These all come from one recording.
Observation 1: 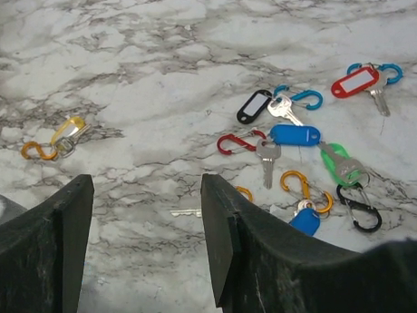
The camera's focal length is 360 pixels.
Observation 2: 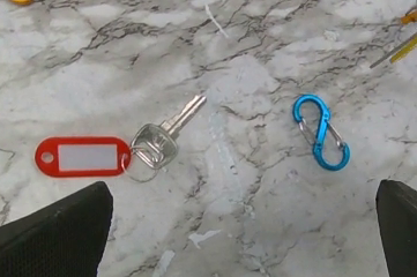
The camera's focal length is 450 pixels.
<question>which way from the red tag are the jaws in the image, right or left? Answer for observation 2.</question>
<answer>Right</answer>
